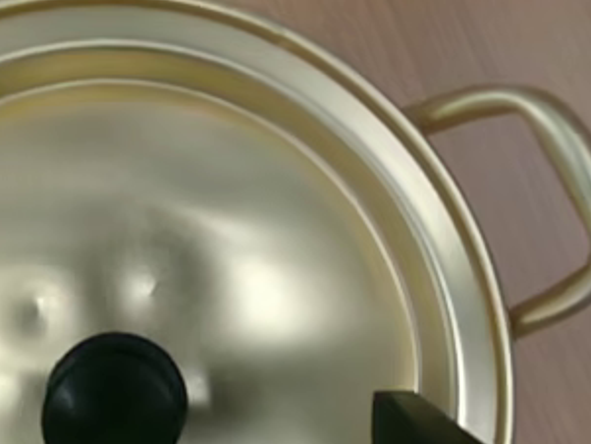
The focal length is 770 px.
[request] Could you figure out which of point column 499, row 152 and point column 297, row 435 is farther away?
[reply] Point column 499, row 152.
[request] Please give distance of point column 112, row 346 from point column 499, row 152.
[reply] 6.2 inches.
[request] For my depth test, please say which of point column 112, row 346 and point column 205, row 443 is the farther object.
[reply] Point column 205, row 443.
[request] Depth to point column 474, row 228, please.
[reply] 6.8 inches.
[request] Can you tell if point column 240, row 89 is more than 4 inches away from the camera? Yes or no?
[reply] Yes.
